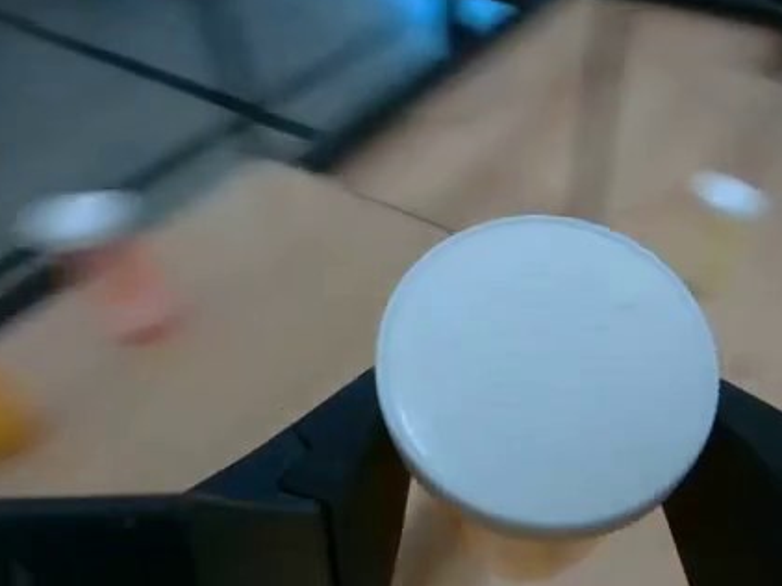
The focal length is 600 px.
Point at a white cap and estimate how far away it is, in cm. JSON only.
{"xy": [545, 364], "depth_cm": 7.9}
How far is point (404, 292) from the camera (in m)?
0.084
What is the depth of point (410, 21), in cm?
258.6
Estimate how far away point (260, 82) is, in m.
2.248
